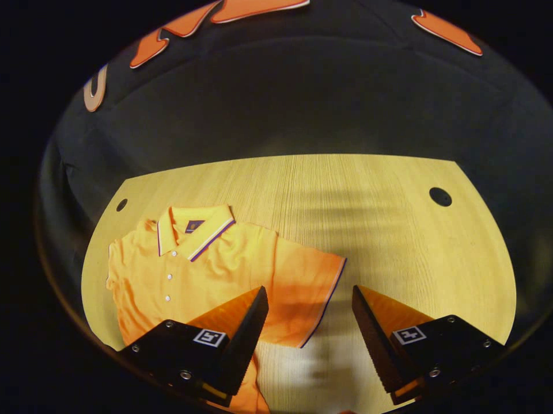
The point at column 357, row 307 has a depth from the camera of 11.2 centimetres.
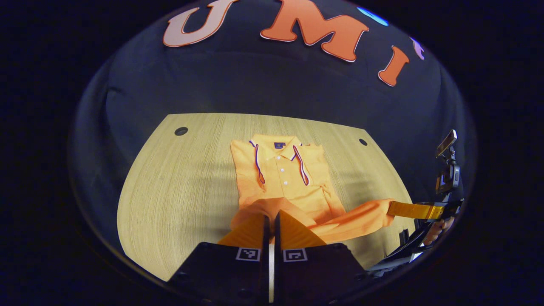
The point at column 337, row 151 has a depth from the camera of 50.3 centimetres.
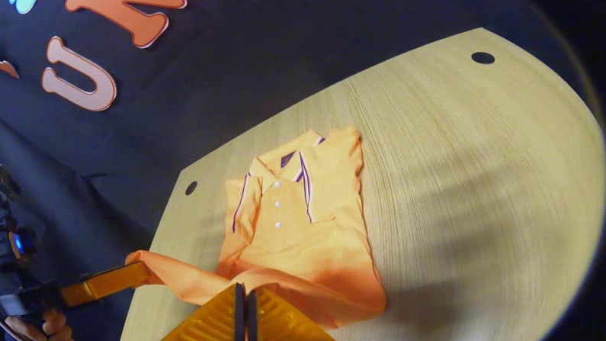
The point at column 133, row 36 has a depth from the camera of 36.7 centimetres.
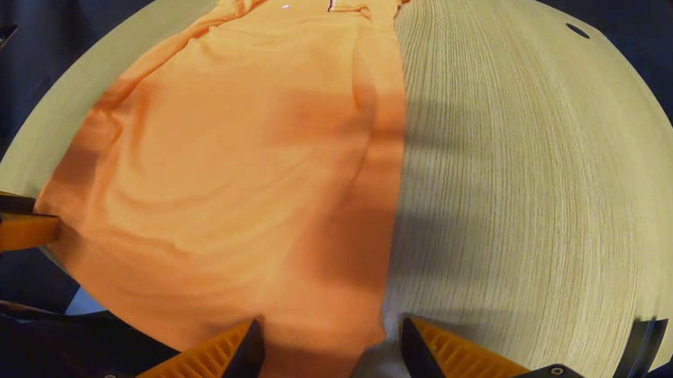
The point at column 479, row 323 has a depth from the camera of 12.8 centimetres.
